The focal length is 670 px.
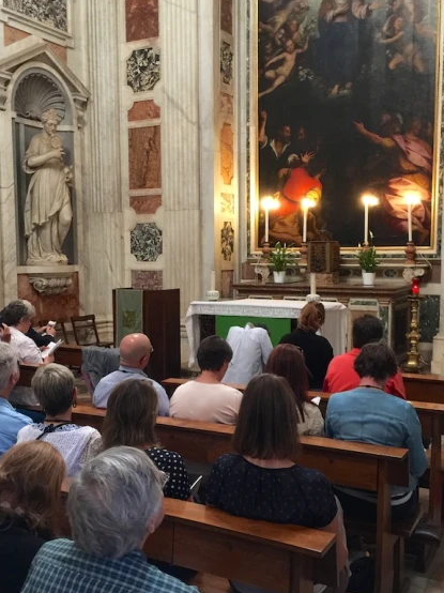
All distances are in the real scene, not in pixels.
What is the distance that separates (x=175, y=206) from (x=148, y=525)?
943 centimetres

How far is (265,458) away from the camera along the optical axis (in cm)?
257

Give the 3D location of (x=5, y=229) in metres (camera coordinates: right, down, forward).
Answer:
(-3.11, -0.96, 9.75)

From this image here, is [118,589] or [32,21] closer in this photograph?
[118,589]

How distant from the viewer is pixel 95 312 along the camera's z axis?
1150cm

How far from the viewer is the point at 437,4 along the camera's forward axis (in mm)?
9452

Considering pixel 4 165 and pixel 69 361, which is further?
pixel 4 165

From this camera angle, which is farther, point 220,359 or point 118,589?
point 220,359

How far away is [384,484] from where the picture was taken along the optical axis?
3.29 m

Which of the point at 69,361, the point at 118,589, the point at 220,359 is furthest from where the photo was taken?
the point at 69,361

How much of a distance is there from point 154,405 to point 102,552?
127 centimetres

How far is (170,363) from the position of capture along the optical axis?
364 inches

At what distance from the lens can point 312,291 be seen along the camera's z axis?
8.41 metres

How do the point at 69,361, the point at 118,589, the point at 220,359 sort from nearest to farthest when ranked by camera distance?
the point at 118,589 < the point at 220,359 < the point at 69,361

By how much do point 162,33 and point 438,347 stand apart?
21.2 feet

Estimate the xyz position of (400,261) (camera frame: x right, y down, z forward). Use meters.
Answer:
(2.62, -0.51, 9.86)

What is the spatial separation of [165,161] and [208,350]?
7363 millimetres

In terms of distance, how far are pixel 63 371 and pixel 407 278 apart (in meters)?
7.16

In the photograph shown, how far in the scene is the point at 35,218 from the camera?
1038cm

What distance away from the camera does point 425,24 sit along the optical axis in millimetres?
9577

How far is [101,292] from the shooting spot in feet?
37.8

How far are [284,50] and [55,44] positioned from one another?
3.59 metres

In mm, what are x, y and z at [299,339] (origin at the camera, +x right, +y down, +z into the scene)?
(628, 354, 5465)
